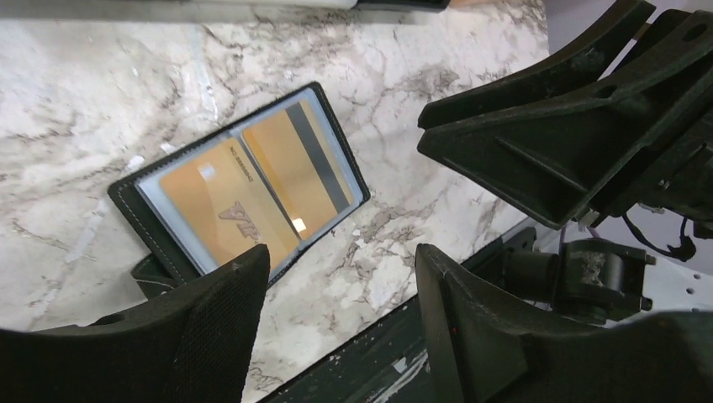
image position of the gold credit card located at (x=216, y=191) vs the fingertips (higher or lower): higher
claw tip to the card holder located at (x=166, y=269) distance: 0.11 metres
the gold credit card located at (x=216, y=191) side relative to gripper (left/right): left
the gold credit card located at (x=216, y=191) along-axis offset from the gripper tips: 0.07 metres
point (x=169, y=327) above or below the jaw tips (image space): below
